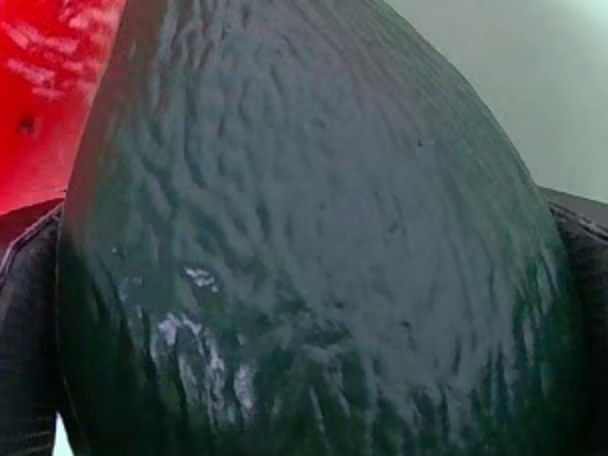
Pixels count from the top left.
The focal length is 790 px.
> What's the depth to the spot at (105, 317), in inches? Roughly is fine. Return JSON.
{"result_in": 3}
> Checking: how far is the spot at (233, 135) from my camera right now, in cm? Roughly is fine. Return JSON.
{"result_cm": 7}
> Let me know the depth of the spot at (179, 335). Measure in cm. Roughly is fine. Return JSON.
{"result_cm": 7}
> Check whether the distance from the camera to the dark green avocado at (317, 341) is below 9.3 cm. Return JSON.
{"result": true}
